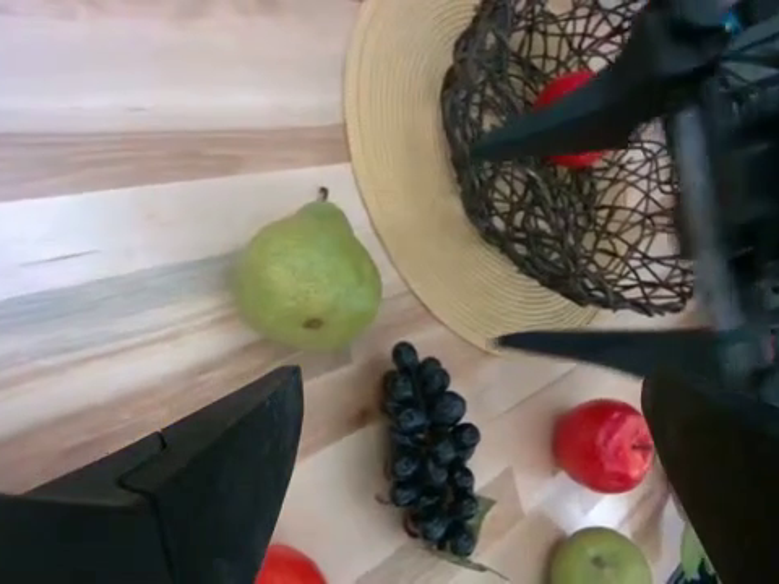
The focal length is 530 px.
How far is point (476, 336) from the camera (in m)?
0.425
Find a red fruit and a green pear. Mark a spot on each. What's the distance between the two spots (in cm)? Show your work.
Red fruit: at (602, 435), depth ≈ 43.3 cm
Green pear: at (599, 558), depth ≈ 42.1 cm
Gap in the image plane ≈ 9.7 cm
Depth gap = 43.3 - 42.1 = 1.2 cm
Straight-line distance = √(gap in the image plane² + depth gap²) = √(9.7² + 1.2²) = 9.8 cm
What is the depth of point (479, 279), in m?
0.435
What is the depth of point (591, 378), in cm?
52.7
